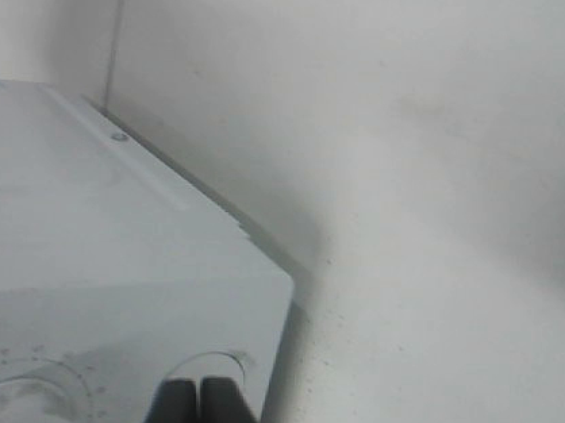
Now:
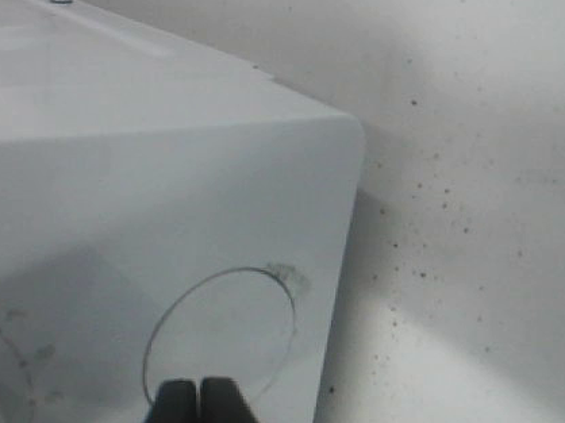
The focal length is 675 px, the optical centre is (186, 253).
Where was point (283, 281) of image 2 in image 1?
[239, 361]
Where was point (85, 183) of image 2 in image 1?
[134, 305]
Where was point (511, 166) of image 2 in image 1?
[372, 310]
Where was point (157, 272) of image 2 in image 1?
[166, 352]
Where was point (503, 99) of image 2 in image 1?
[371, 271]
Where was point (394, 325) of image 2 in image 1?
[309, 391]
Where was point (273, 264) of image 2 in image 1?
[234, 350]
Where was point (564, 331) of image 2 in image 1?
[388, 407]
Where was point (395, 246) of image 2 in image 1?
[313, 343]
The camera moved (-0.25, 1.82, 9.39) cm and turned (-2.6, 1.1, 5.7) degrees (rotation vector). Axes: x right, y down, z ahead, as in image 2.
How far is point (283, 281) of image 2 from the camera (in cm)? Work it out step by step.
In image 1: (239, 361)
Lens distortion: small
Corrected for the turn = (239, 361) rotated by (2.6, -1.1, -5.7) degrees = (235, 325)
Parallax in x = 235 - 283 = -48 px
Pixels from centre = 235 - 186 = 49 px
Depth = (focal length * move right - pixels from centre * move ahead) / parallax = (675 * (-0.25) - 49 * 9.39) / (-48) = (-168.75 - 460.11) / (-48) = -628.86 / (-48) = 13.1 cm
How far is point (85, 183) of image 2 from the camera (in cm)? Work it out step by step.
In image 1: (134, 305)
Lens distortion: small
Corrected for the turn = (134, 305) rotated by (2.6, -1.1, -5.7) degrees = (125, 280)
Parallax in y = 280 - 183 = 97 px
Pixels from centre = 280 - 253 = 27 px
Depth = (focal length * move down - pixels from centre * move ahead) / parallax = (675 * 1.82 - 27 * 9.39) / 97 = (1228.5 - 253.53) / 97 = 974.97 / 97 = 10.1 cm
